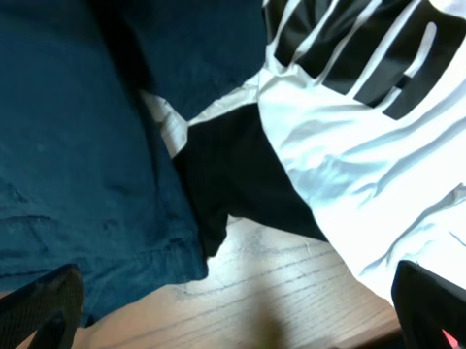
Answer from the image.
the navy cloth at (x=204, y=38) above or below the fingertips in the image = above
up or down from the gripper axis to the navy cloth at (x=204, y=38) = up
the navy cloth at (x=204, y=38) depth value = 0.203 m
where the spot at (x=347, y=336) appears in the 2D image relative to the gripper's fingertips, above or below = below
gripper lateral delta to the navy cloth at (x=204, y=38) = left 0.021 m
